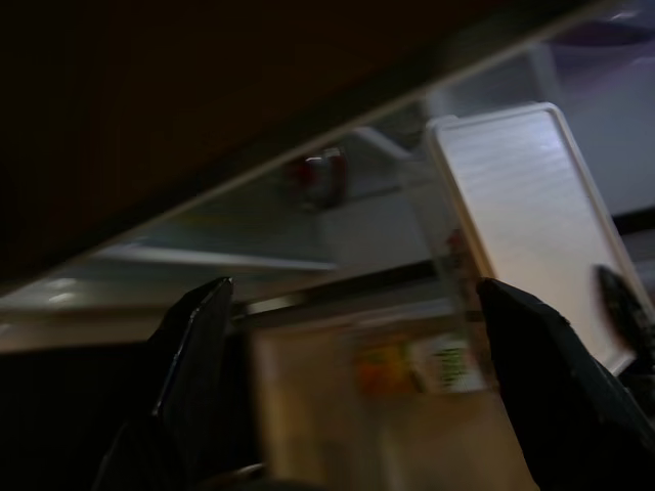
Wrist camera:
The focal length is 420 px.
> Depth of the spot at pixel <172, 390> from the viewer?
0.069 m
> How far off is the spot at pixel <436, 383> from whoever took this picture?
0.583 m
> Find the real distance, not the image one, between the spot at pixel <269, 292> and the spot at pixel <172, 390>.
0.789 m
